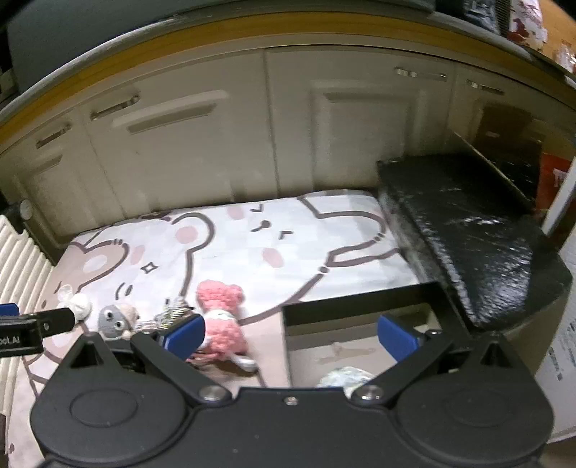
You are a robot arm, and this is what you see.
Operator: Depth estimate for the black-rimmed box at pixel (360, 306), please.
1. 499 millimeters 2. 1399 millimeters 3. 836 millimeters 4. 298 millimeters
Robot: 4.
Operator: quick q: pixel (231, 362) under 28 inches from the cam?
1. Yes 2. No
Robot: 1.
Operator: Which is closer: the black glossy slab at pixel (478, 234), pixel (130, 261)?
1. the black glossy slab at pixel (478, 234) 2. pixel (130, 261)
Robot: 1.
